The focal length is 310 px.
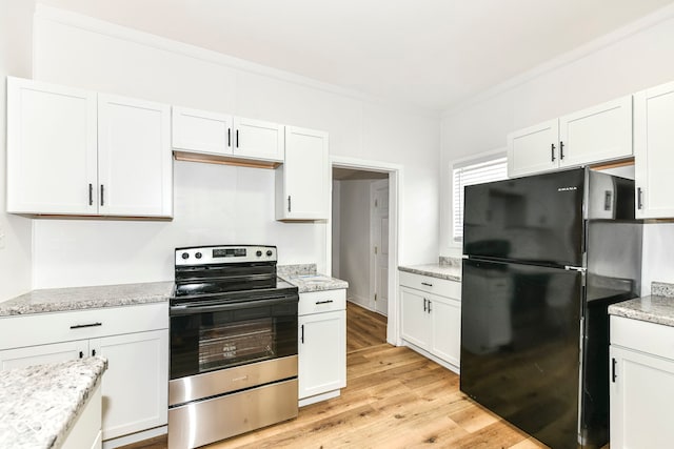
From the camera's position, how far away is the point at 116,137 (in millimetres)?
1984

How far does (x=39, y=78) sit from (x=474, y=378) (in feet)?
12.3

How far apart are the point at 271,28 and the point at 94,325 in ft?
7.42

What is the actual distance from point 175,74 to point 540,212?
2.84 meters

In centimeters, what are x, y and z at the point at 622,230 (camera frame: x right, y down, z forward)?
(177, 4, 191)

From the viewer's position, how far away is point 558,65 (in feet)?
8.57

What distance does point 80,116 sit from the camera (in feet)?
6.22

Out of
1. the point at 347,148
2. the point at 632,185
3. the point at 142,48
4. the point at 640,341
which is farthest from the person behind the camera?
the point at 347,148

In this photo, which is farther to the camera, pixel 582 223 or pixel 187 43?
pixel 187 43

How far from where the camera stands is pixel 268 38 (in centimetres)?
237

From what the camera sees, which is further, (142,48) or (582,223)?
(142,48)

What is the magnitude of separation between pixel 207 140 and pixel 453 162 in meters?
2.68

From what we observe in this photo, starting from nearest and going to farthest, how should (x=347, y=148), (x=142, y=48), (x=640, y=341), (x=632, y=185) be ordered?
(x=640, y=341) < (x=632, y=185) < (x=142, y=48) < (x=347, y=148)

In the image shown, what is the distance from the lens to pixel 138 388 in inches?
74.0

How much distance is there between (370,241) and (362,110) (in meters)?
2.41

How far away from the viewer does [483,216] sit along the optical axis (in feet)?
7.59

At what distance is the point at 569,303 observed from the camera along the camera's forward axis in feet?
5.82

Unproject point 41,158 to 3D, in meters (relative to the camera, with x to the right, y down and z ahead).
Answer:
(-1.74, -0.39, 1.82)

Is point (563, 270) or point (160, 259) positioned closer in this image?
point (563, 270)

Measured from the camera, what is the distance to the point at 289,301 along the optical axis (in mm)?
2119

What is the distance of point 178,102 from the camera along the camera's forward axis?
2455 millimetres

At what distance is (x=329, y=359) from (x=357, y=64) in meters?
2.48

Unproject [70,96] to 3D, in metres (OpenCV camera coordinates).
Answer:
(-1.62, -0.78, 1.87)
